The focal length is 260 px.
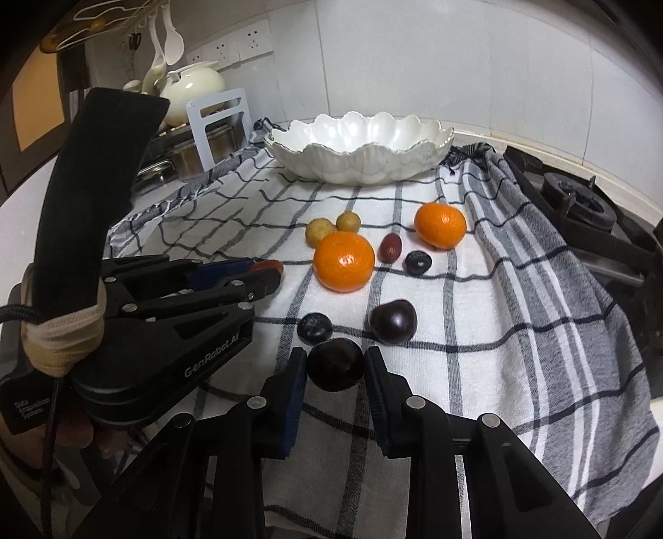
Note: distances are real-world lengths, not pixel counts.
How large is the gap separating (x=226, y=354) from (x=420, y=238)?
0.189m

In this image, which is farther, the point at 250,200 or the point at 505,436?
the point at 250,200

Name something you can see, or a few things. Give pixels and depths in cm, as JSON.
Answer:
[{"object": "blueberry", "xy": [315, 328], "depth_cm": 15.4}, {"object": "bowl", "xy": [361, 166], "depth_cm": 25.8}, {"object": "dark round plum", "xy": [336, 364], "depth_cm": 11.1}]

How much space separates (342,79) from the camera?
1.283 ft

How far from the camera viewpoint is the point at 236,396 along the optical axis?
0.135 meters

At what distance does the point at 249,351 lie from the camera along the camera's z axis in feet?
0.519

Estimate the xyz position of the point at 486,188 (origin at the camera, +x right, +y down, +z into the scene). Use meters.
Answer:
(0.201, -0.129, 0.278)

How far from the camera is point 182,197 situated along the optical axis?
369 millimetres

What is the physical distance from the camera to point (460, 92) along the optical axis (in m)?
0.341

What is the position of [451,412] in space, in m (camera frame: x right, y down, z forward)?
(0.063, 0.068, 0.115)

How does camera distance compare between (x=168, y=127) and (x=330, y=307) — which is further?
(x=168, y=127)

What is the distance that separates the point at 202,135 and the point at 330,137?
240 mm

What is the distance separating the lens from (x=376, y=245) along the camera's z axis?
0.223 metres

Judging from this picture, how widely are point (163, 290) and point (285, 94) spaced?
20.58 inches

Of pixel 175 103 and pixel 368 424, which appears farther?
pixel 175 103

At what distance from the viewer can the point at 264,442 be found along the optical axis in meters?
0.061

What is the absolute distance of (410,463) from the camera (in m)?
0.100

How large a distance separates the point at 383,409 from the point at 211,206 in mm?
359
